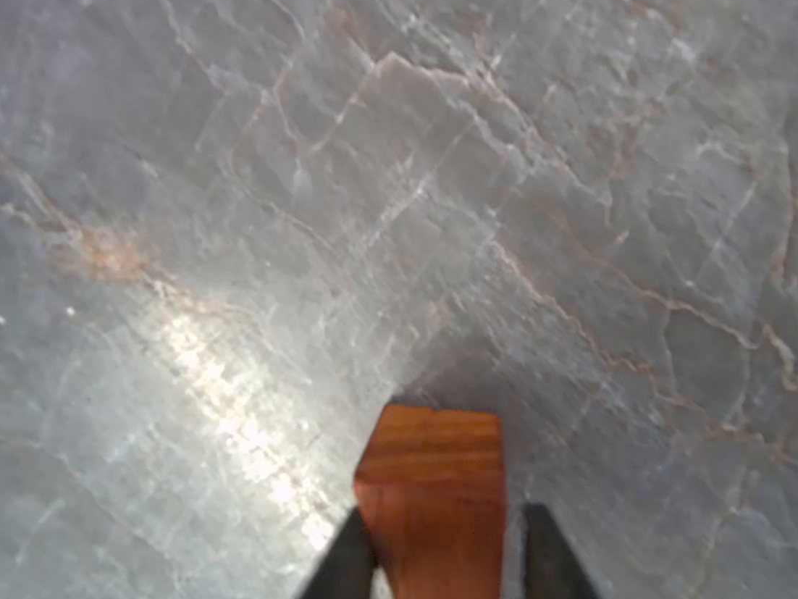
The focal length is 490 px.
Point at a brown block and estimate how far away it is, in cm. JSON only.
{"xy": [432, 479], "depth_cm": 8.4}
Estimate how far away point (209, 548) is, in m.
0.115
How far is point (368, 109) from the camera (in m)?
0.099
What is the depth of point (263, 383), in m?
0.108
